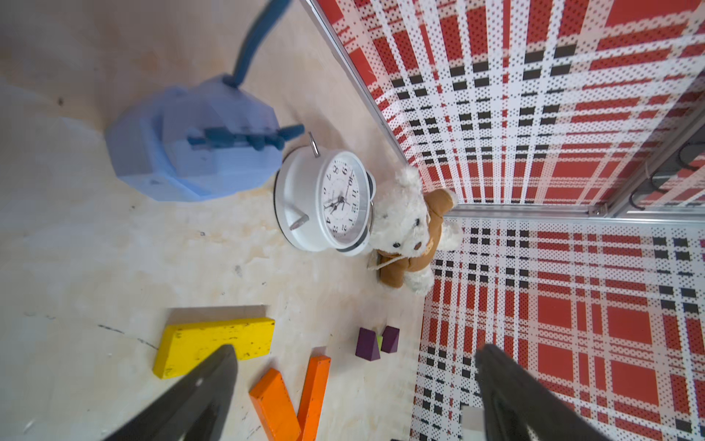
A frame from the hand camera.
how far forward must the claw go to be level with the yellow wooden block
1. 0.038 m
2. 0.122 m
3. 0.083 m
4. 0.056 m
4.

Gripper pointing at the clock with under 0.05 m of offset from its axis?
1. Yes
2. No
1.

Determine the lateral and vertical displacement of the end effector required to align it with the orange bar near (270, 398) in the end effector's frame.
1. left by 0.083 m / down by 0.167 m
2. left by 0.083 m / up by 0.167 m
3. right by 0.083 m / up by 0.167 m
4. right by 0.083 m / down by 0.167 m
1.

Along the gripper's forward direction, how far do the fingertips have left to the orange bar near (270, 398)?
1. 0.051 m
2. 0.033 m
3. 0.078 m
3.

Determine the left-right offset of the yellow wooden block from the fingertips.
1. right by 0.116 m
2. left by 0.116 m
2.

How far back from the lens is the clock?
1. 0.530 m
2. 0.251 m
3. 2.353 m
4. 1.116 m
2.

